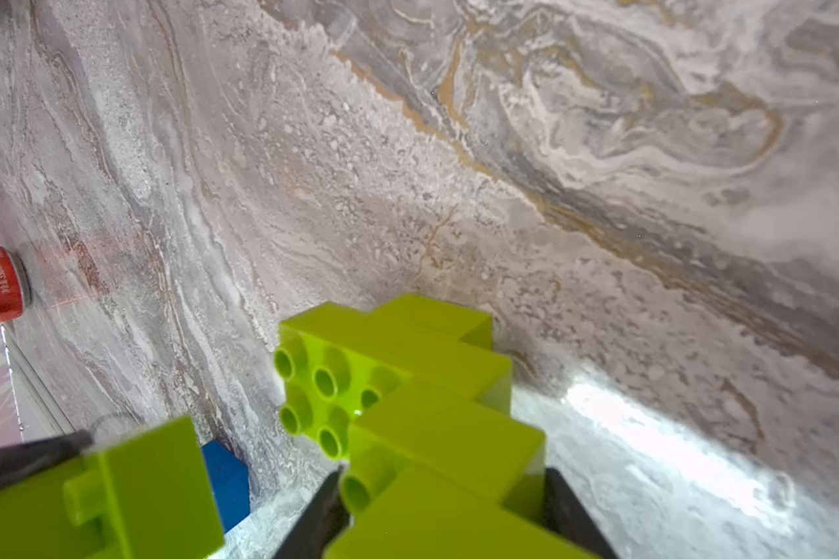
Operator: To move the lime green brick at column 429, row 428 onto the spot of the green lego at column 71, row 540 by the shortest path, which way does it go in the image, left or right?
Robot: left
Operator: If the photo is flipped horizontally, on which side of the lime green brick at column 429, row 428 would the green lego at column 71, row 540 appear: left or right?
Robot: right
